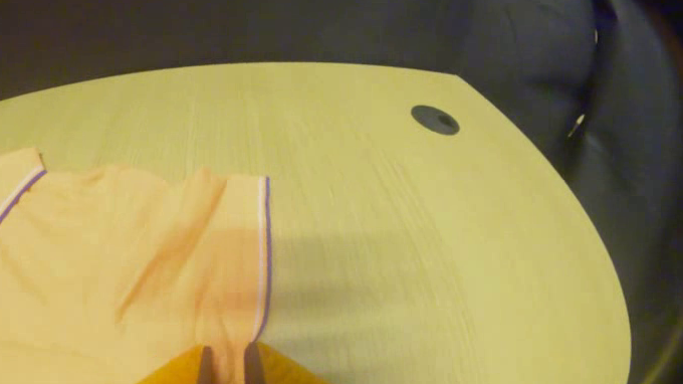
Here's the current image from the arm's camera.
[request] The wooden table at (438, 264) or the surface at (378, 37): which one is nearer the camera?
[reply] The wooden table at (438, 264)
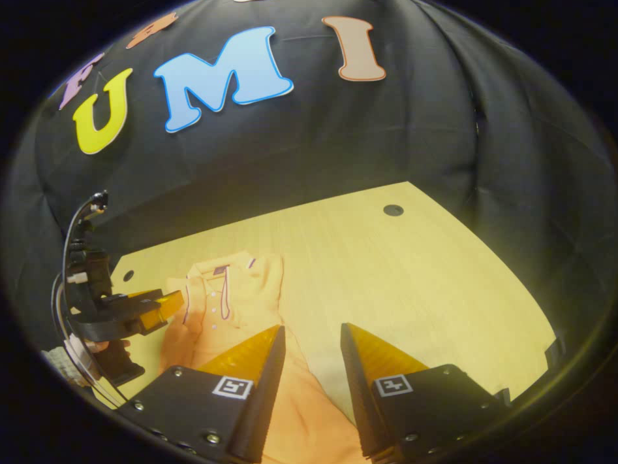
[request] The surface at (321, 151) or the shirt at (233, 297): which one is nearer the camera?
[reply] The shirt at (233, 297)
